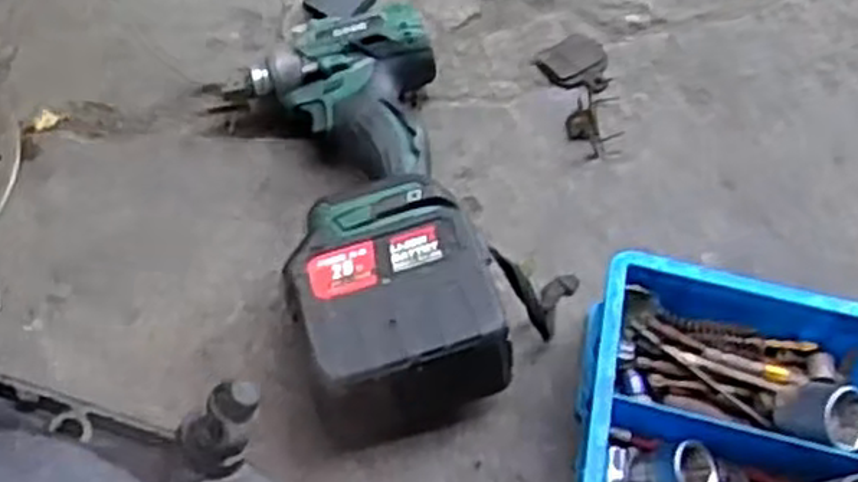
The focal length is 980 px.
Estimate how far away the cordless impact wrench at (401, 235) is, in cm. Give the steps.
Edge pixels: (310, 18), (421, 419)
Physical span across the line of sight: about 26.3 cm
Apparent span = sqrt((421 - 310)^2 + (419 - 18)^2) = 416 px
Distance = focal length * physical span / apparent span = 980 * 26.3 / 416 = 62.0 cm
